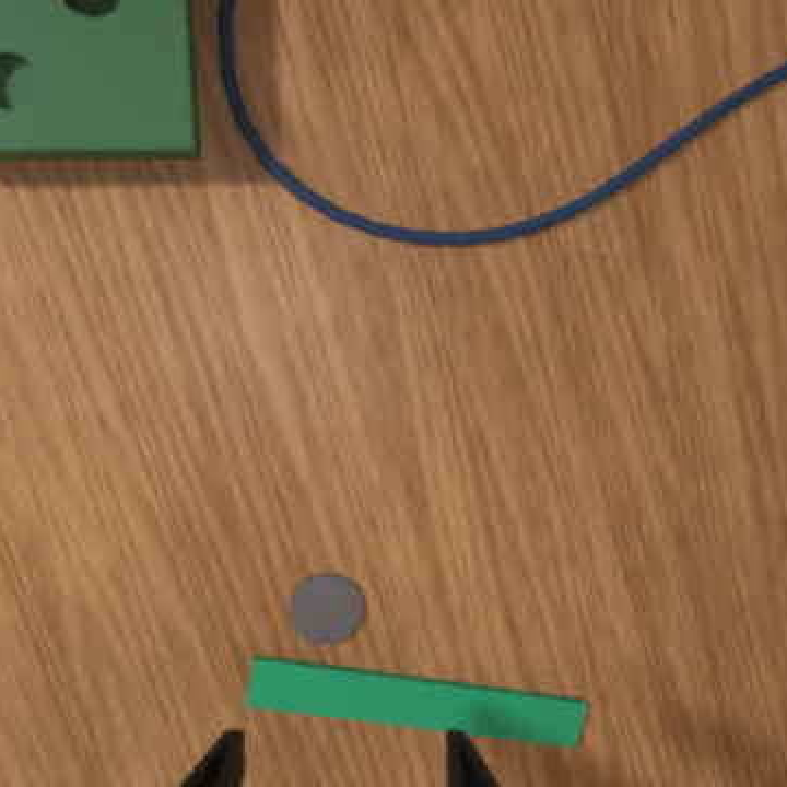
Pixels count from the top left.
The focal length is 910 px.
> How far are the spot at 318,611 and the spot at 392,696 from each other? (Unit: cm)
About 3.4 cm
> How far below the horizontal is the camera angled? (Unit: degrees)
About 77 deg
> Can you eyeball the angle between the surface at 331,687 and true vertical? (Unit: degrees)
About 90 deg
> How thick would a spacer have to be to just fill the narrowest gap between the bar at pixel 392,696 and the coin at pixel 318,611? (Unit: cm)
About 0.6 cm
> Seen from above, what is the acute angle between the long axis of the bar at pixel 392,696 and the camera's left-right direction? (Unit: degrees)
About 12 deg
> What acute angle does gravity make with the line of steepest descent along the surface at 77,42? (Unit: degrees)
About 90 deg
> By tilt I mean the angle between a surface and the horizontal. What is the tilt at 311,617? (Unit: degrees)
About 0 deg
